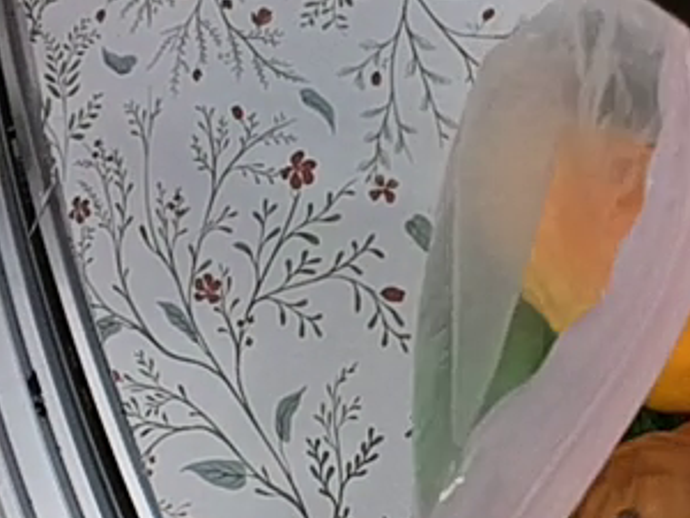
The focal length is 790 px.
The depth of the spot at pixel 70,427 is 399 mm.
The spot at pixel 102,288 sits 412 mm from the camera.
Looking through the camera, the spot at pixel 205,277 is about 402 mm away.
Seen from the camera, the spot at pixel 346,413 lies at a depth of 374 mm.
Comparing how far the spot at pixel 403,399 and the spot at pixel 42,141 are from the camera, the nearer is the spot at pixel 403,399.
